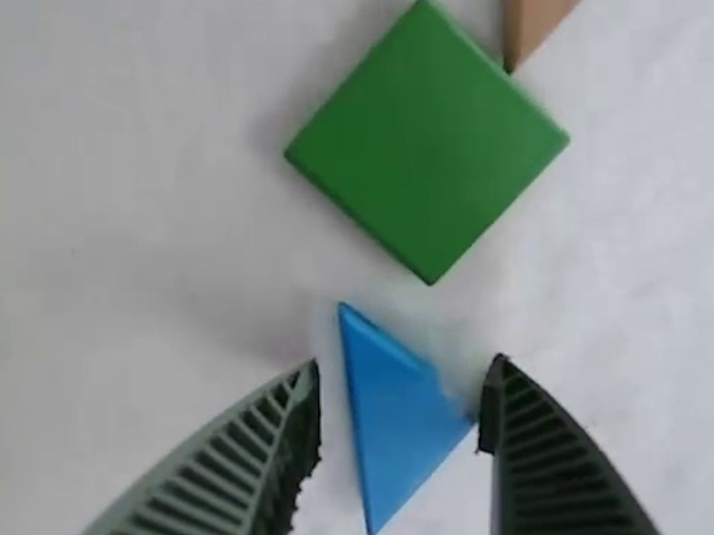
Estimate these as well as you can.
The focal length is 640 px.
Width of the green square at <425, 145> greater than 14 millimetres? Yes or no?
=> yes
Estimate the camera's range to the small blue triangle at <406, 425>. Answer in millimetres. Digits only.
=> 126
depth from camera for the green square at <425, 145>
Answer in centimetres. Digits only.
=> 10.7
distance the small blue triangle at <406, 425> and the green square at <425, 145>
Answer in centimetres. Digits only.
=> 5.4
